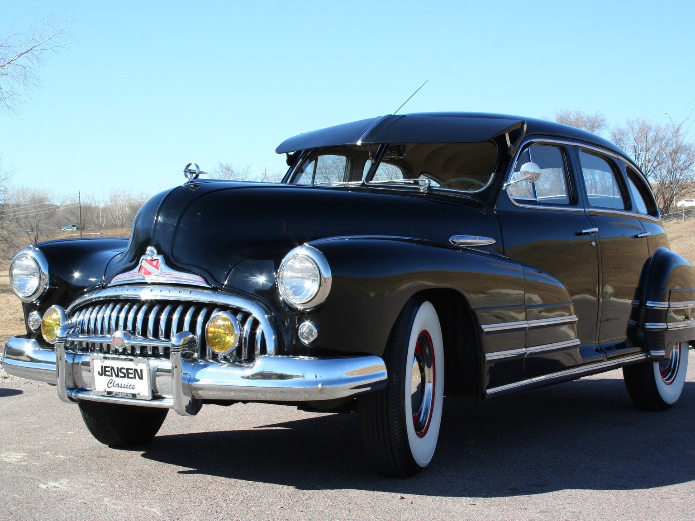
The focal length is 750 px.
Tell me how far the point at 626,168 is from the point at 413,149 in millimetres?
2128

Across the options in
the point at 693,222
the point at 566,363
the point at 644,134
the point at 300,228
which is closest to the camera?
the point at 300,228

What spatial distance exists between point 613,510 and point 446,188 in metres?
1.96

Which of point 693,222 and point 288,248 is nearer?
point 288,248

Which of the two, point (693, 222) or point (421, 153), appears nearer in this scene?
point (421, 153)

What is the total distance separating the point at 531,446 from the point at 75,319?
247 centimetres

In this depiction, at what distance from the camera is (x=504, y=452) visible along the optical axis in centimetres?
392

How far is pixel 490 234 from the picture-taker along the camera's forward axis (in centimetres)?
397

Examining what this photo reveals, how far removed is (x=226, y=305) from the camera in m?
3.03

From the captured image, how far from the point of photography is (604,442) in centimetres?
423

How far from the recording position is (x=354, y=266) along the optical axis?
2992 mm

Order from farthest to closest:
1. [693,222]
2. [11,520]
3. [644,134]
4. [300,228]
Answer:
[644,134], [693,222], [300,228], [11,520]

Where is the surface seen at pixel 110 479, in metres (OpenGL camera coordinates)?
(-1.07, -0.99, -3.38)

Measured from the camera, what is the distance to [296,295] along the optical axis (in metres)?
2.92

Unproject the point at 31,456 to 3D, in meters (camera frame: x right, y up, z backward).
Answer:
(-1.63, -1.01, -3.86)

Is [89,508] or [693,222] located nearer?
[89,508]

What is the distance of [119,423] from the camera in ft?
12.8

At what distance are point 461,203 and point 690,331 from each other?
2.40 m

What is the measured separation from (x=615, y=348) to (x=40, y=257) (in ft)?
11.4

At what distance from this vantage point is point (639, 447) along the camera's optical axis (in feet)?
13.4

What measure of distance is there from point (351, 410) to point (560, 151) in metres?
2.46

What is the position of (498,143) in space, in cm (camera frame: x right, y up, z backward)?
(87, 68, -431)

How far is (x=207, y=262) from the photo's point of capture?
126 inches
